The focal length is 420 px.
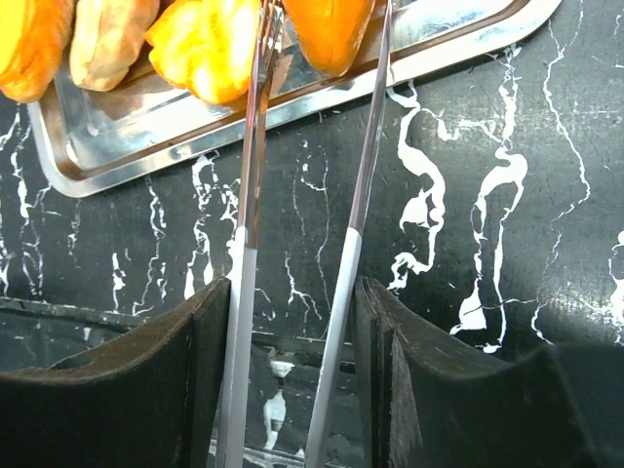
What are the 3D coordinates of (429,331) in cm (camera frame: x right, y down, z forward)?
(2.6, 2.2, 9.4)

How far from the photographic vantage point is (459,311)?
0.736ft

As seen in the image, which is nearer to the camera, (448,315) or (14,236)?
(448,315)

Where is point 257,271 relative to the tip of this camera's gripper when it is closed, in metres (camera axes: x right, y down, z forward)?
(-0.027, 0.005, 0.117)

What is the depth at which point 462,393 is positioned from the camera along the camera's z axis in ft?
0.156

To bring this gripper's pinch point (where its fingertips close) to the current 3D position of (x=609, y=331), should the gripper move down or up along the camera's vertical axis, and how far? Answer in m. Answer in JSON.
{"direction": "down", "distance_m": 0.028}

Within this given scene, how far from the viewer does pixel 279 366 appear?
26.7 cm

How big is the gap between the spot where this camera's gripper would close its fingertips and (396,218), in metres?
0.103

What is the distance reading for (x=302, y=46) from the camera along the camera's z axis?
204 millimetres

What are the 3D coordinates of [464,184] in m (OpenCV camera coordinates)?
(0.079, -0.026, 0.219)

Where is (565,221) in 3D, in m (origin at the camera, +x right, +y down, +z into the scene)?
(0.123, -0.006, 0.204)

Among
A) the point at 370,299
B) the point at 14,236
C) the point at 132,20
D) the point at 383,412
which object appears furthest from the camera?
the point at 14,236

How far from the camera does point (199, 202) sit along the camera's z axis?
10.92 inches

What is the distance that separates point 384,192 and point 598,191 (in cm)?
10.2

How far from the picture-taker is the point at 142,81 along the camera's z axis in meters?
0.284

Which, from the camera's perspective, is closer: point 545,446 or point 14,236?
point 545,446

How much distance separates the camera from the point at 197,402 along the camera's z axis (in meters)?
0.102

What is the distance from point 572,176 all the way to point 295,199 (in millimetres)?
145

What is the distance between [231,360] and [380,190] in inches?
5.31

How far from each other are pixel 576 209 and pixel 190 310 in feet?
0.613

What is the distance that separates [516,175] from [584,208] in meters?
0.035

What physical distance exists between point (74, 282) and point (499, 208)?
30.2 cm

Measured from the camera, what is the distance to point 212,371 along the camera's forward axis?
0.118m

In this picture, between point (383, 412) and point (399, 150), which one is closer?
point (383, 412)

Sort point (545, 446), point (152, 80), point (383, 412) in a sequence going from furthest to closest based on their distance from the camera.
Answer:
1. point (152, 80)
2. point (383, 412)
3. point (545, 446)

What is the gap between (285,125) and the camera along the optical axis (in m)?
0.252

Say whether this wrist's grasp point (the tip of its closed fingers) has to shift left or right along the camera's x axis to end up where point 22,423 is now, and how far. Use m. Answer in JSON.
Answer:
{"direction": "left", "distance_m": 0.024}
